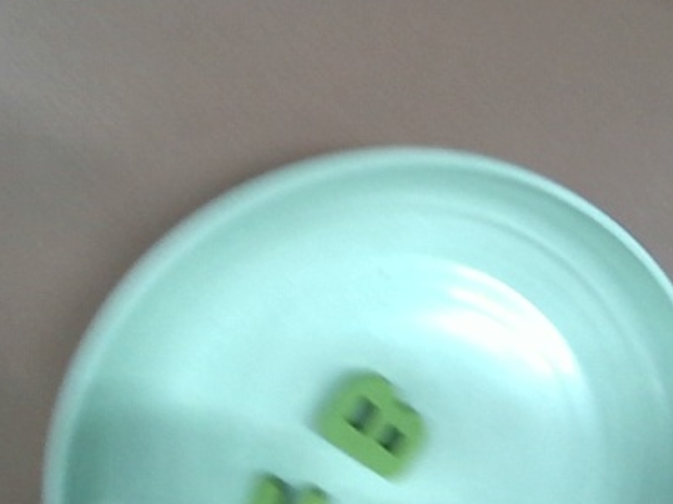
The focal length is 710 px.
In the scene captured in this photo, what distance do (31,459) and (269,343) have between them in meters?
0.08

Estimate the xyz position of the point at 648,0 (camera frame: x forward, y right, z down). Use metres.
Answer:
(0.224, 0.100, -0.080)

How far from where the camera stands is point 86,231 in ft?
0.69

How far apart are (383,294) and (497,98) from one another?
0.07 m

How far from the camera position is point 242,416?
211 mm

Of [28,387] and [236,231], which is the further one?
[28,387]

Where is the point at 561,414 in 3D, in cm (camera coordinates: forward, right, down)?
(21.9, 7.3, 5.3)

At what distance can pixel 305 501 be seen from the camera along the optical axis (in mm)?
212

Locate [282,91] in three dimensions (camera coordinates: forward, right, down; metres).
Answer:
(0.215, -0.015, -0.047)

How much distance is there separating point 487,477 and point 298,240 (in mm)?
97

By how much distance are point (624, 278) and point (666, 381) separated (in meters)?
0.04

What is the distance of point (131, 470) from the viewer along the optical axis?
20.2 centimetres

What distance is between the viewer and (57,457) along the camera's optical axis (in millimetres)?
183

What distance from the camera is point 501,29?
22.0 centimetres

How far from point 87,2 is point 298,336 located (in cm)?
11.0

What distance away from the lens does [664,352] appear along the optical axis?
0.683ft

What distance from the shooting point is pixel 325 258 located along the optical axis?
20.8 centimetres

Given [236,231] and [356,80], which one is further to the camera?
[356,80]

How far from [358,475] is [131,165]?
115mm

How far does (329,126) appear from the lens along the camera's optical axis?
21.7 centimetres
